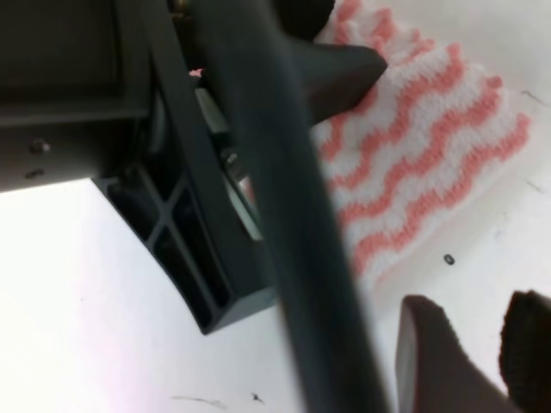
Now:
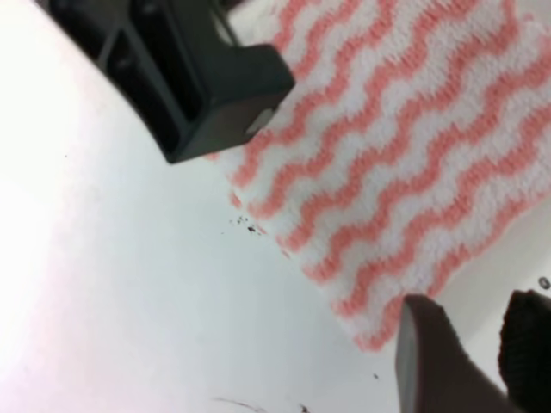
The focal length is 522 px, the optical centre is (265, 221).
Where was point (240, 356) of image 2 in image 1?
[194, 355]
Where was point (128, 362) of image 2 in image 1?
[90, 374]
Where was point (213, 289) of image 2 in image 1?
[164, 295]
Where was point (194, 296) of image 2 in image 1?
[146, 304]
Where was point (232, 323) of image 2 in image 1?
[184, 325]
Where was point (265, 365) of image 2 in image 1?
[217, 360]
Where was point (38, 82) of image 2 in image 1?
out of view
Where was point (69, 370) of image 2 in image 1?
[34, 388]
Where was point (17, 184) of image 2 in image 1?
out of view
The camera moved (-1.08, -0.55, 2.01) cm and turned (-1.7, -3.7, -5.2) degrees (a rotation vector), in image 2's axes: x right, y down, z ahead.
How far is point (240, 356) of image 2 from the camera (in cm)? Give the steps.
Match in image 1: (194, 355)
Lens distortion: small
With the camera's turn undone = (194, 355) rotated by (1.7, 3.7, 5.2) degrees = (217, 332)
Disparity in y = 332 - 356 = -24 px
Pixels from centre = 332 - 221 = 111 px
Depth = (focal length * move down - pixels from centre * move ahead) / disparity = (522 * (-0.55) - 111 * 2.01) / (-24) = (-287.1 - 223.11) / (-24) = -510.21 / (-24) = 21.3 cm
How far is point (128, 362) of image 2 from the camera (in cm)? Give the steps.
Match in image 1: (90, 374)
Lens distortion: small
With the camera's turn undone = (90, 374) rotated by (1.7, 3.7, 5.2) degrees = (116, 340)
Disparity in y = 340 - 362 = -22 px
Pixels from centre = 340 - 221 = 119 px
Depth = (focal length * move down - pixels from centre * move ahead) / disparity = (522 * (-0.55) - 119 * 2.01) / (-22) = (-287.1 - 239.19) / (-22) = -526.29 / (-22) = 23.9 cm
